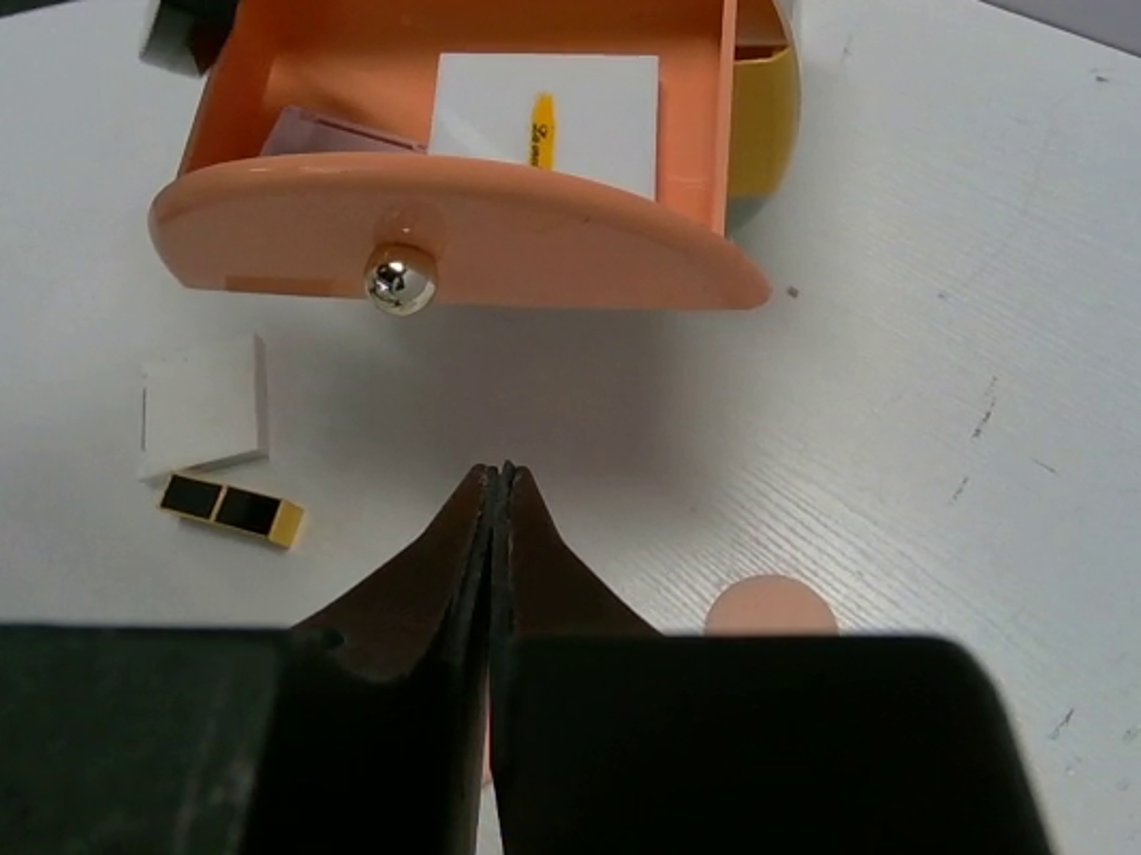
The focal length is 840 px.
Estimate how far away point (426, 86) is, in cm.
31.5
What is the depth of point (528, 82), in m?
0.28
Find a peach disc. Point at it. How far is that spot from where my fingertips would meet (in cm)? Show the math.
Where the fingertips would meet: at (501, 486), depth ≈ 14.9 cm
Peach disc: at (772, 608), depth ≈ 38.2 cm
Ahead = object depth − fingertip depth = 38.2 − 14.9 = 23.3 cm
Right of the fingertips ≈ 11.4 cm
Down from the fingertips ≈ 8.2 cm
Distance = √(ahead² + right² + down²) = √(23.3² + 11.4² + 8.2²) = 27.2 cm
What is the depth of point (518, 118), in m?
0.28
